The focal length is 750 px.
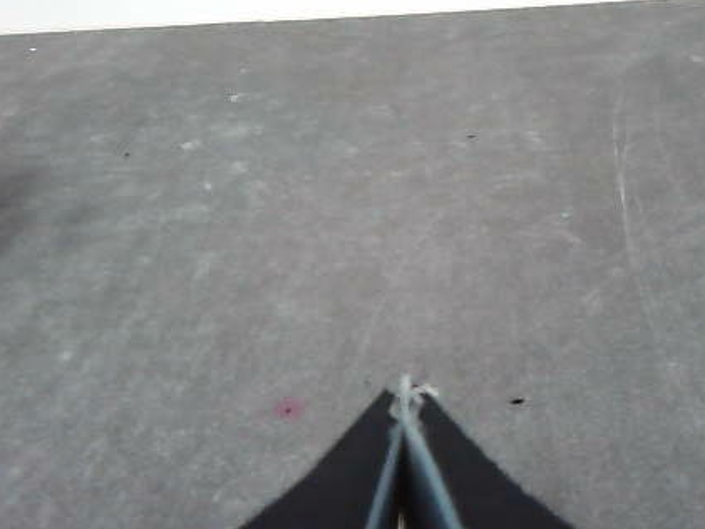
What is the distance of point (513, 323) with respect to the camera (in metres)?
0.323

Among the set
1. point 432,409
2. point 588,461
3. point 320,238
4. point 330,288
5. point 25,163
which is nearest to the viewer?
point 432,409

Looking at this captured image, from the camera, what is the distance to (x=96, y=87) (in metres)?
0.603

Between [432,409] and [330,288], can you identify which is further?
[330,288]

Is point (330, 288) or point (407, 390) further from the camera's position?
point (330, 288)

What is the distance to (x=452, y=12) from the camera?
2.316ft

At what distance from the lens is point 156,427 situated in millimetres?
293

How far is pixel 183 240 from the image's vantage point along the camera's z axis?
40.4cm

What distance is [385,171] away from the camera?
451 millimetres

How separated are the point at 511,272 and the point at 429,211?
0.071m

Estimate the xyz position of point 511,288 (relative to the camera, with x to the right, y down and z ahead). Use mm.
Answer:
(74, 11, 344)

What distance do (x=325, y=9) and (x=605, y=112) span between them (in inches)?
12.81

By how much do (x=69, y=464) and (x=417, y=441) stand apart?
0.693 feet

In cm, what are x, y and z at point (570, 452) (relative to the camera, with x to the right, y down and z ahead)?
(7.7, 6.7, 26.2)

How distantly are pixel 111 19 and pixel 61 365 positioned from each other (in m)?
0.494

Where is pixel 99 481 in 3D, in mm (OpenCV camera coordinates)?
(-88, 76, 274)

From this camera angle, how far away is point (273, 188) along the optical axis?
0.445m

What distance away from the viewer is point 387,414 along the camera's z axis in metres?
0.116

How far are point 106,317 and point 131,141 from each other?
0.638ft

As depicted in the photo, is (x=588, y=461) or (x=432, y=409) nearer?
(x=432, y=409)

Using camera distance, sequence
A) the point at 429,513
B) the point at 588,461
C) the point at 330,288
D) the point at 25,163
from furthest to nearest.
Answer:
the point at 25,163 → the point at 330,288 → the point at 588,461 → the point at 429,513

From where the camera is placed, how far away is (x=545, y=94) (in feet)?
1.734

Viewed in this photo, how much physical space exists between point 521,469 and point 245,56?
0.480m
